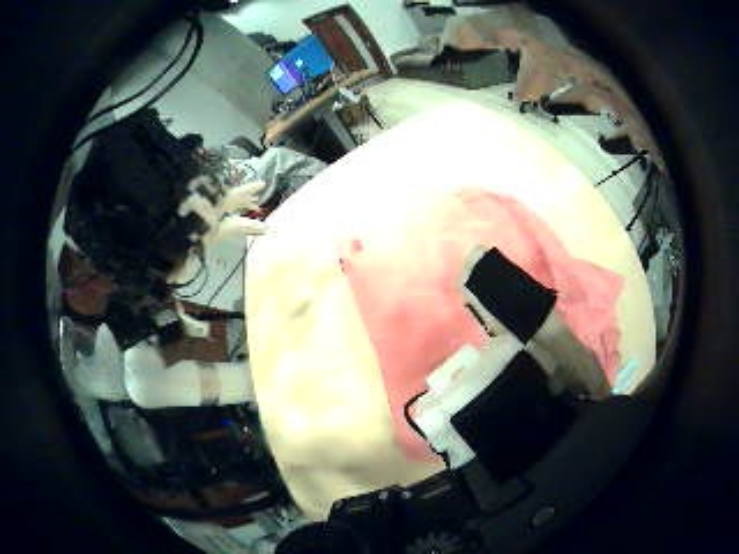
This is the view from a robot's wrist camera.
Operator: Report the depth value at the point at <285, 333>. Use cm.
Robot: 28.8 centimetres or so.
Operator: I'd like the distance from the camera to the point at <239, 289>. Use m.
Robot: Close to 1.575 metres.
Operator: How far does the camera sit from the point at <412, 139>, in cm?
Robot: 30.6 centimetres.
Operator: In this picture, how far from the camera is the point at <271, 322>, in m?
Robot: Estimated at 0.314 metres.
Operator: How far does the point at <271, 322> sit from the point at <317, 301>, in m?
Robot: That's roughly 0.126 metres.
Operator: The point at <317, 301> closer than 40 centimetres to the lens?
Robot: yes
